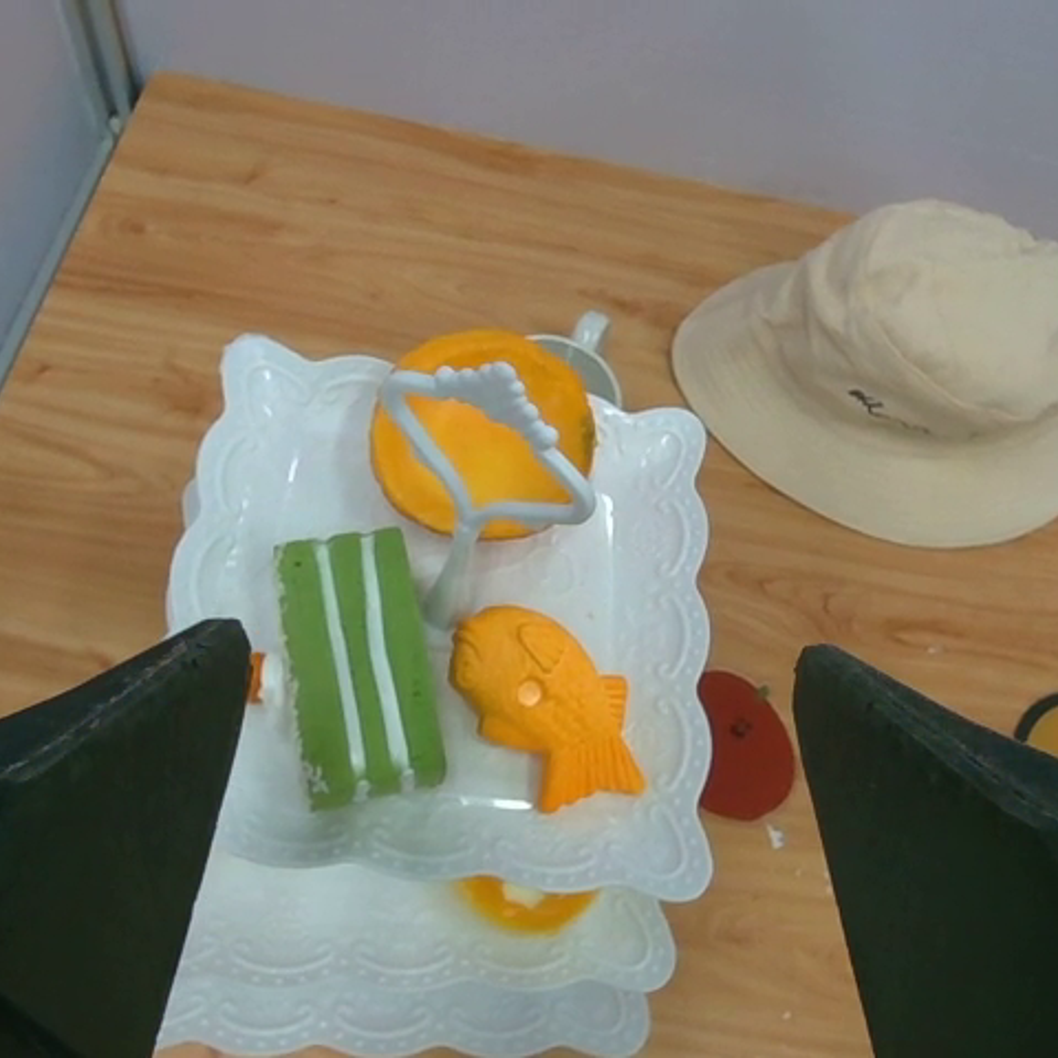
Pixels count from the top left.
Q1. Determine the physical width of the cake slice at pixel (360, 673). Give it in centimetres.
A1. About 3.2 centimetres, judging by the image.

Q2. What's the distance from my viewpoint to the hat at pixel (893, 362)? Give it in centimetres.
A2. Its depth is about 53.9 centimetres.

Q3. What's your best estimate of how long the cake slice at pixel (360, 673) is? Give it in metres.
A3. Approximately 0.065 metres.

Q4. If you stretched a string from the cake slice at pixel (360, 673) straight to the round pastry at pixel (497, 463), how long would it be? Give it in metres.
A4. 0.064 metres

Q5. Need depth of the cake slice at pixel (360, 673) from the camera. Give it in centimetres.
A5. The depth is 22.8 centimetres.

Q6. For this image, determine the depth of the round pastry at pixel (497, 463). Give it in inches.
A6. The depth is 9.7 inches.

